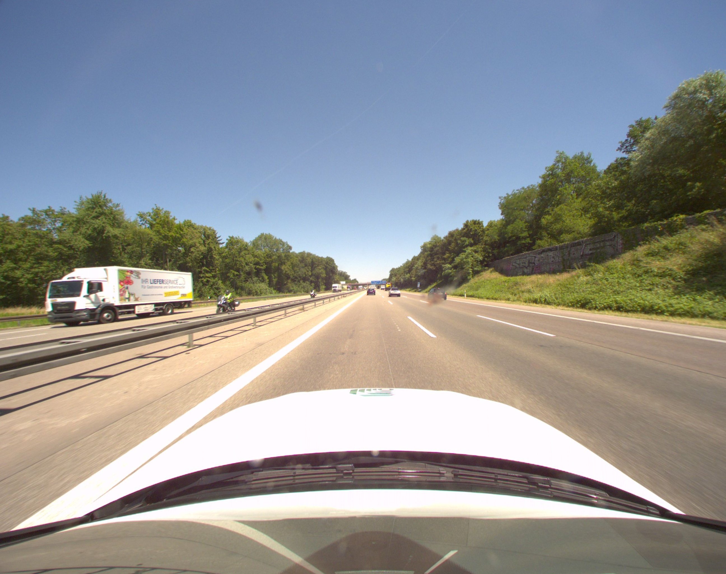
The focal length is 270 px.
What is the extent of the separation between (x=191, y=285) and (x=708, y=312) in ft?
111

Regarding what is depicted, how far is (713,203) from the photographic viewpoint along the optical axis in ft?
64.5

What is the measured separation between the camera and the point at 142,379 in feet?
15.4

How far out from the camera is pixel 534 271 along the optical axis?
35.1 metres

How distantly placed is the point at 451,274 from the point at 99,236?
61.3m

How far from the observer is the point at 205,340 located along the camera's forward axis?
831 cm

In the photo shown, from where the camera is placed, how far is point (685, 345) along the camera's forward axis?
22.5 feet

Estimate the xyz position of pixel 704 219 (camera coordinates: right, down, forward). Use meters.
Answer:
(22.39, -4.30, 18.09)

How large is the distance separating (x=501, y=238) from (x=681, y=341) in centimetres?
4600

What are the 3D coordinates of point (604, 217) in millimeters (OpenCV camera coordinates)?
(25152, -7126, 28897)

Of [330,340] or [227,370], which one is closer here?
[227,370]

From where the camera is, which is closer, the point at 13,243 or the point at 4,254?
the point at 4,254

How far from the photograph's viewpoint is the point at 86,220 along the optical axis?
38.7 meters

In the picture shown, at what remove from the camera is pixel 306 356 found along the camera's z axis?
609 cm

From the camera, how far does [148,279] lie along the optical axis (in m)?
20.3

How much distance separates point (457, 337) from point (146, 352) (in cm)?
835

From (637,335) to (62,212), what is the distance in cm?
6546

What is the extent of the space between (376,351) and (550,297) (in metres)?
21.7

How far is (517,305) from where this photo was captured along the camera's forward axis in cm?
2217

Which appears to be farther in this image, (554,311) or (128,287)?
(128,287)

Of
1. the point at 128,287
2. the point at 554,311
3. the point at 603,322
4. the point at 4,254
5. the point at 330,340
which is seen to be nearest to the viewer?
the point at 330,340

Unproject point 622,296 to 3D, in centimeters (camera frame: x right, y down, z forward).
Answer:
(1534, 68, 1638)

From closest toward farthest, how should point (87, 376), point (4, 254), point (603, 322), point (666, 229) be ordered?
point (87, 376), point (603, 322), point (666, 229), point (4, 254)
